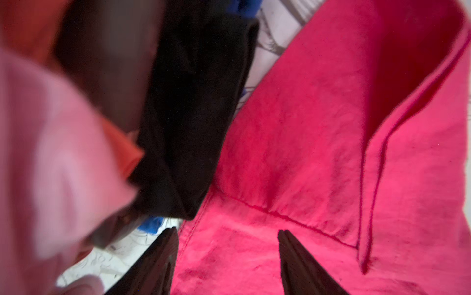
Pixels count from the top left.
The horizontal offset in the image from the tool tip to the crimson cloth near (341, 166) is 7.2 cm to the right.
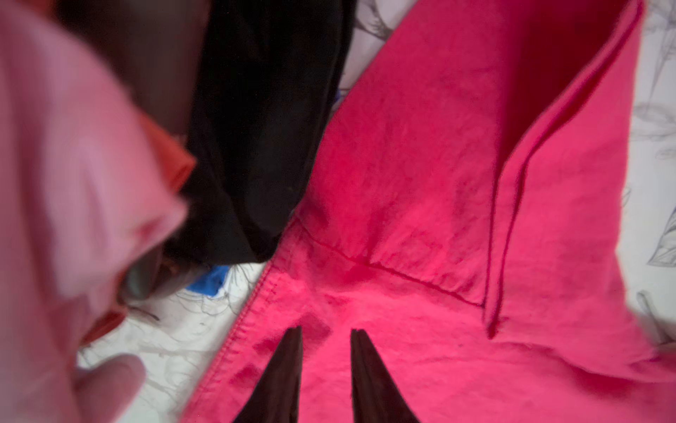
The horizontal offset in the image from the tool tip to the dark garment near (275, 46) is 1.7 cm to the left.
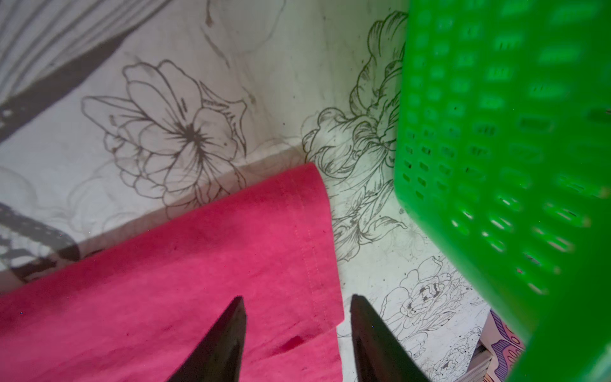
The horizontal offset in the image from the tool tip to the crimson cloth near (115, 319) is 8.6 cm to the left.
